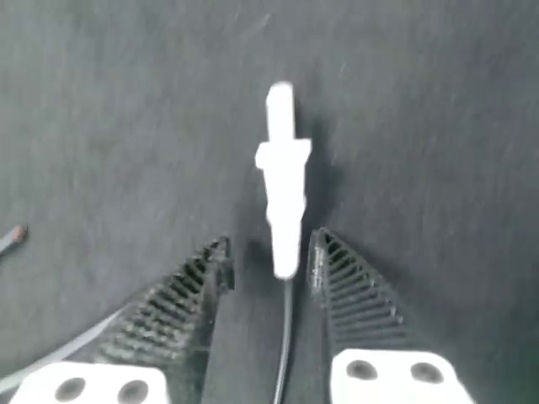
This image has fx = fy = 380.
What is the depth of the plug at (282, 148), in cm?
12.1
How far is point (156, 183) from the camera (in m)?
0.12
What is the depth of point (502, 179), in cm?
11.8
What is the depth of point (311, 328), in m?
0.13
